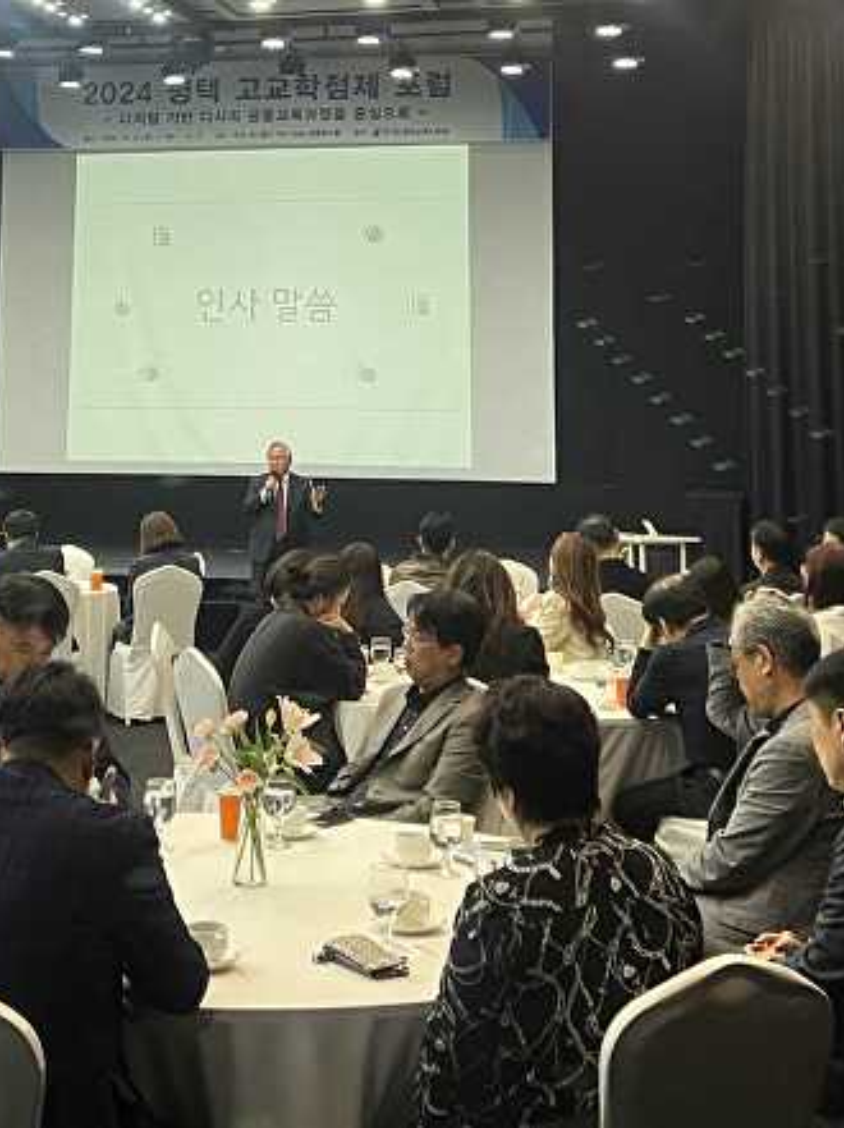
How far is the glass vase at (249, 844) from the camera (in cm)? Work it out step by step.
Edges: (249, 791), (249, 888)
Real span ~ 19.2 cm
Span in pixels = 888 - 791 = 97 px
Focal length ~ 1280 px
Depth = focal length * real span / span in pixels = 1280 * 19.2 / 97 = 253.4 cm
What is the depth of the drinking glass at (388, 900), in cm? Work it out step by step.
Edges: (398, 868), (377, 932)
Real span ~ 12.2 cm
Span in pixels = sqrt((398 - 377)**2 + (932 - 868)**2) = 67 px
Depth = focal length * real span / span in pixels = 1280 * 12.2 / 67 = 233.1 cm
